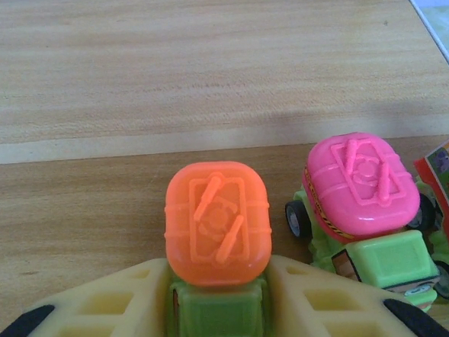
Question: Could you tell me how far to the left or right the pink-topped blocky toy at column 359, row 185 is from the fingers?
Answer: Close to 1.4 inches to the right.

